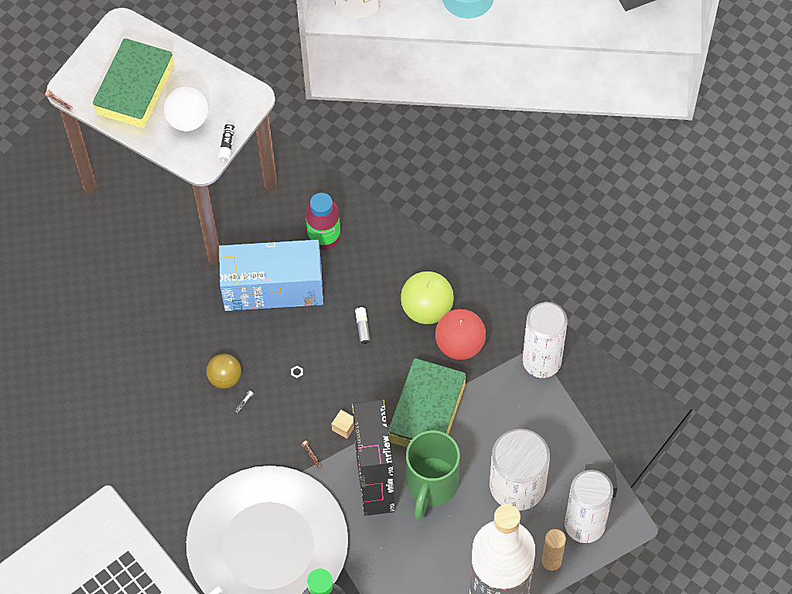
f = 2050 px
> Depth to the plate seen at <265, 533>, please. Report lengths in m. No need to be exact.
approximately 2.7 m
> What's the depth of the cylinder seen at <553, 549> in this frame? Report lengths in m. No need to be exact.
approximately 2.6 m
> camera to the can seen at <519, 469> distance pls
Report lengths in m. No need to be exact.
approximately 2.6 m
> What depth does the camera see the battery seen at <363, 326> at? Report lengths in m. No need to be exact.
approximately 2.8 m
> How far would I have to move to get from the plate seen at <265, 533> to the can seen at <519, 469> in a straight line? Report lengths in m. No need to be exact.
approximately 0.3 m
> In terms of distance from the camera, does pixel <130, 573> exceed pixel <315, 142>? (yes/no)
no
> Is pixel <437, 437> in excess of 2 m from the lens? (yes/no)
yes
